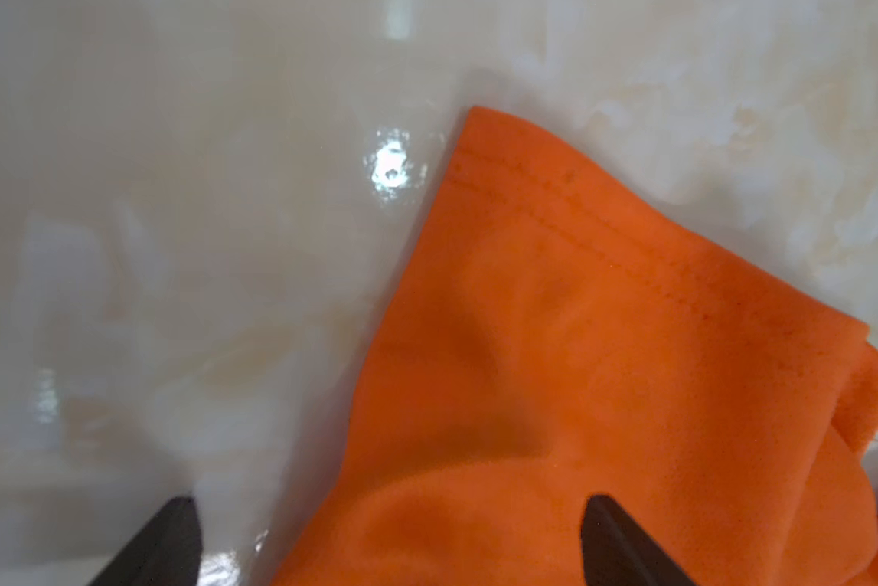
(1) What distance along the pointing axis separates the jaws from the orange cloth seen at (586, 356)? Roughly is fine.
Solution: 28 mm
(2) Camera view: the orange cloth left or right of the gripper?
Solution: right
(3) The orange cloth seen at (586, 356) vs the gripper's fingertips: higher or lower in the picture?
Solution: higher
